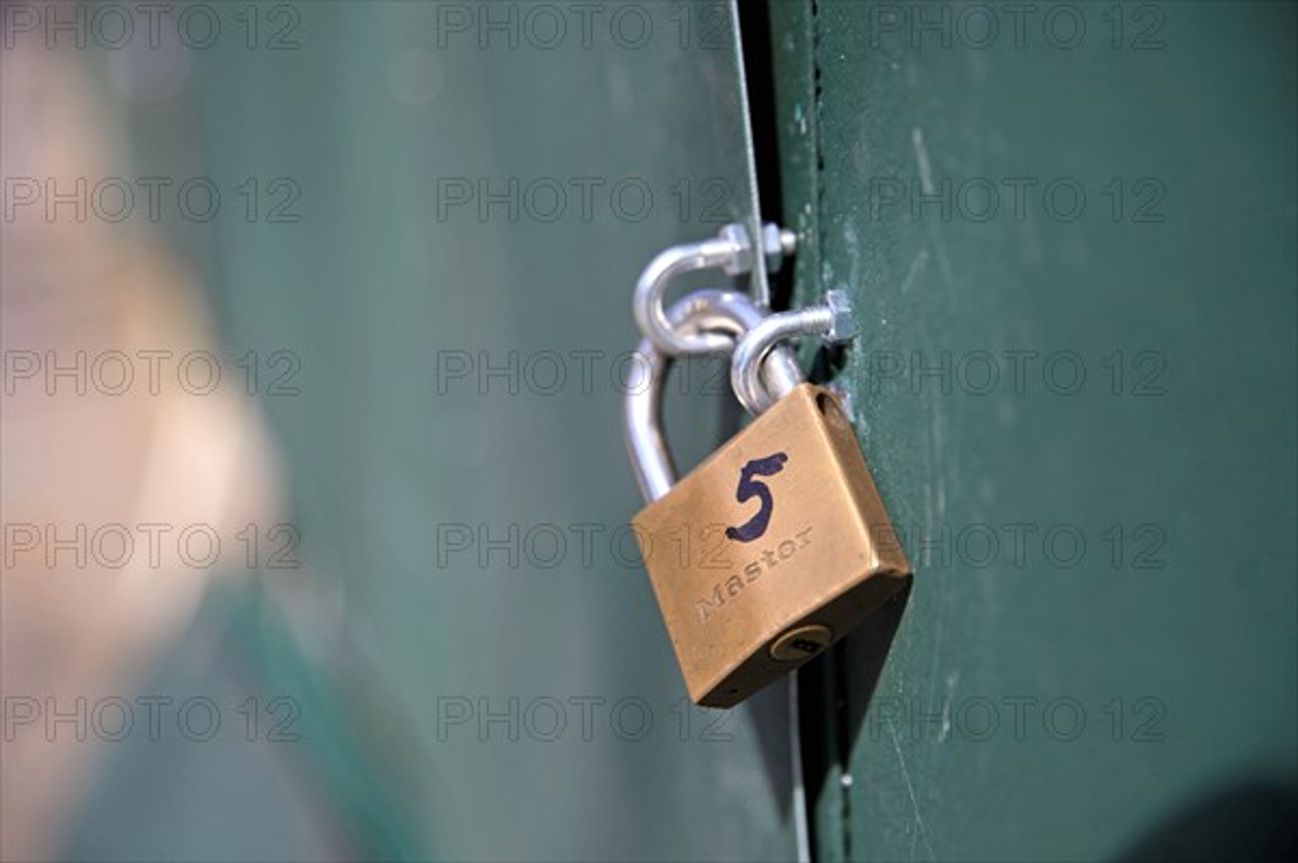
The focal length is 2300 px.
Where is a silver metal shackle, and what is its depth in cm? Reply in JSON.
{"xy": [658, 364], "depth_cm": 43.3}
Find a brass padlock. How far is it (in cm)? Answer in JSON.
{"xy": [766, 539], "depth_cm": 38.8}
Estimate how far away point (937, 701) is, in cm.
40.8
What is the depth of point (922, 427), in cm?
40.2
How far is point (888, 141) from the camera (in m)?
0.403
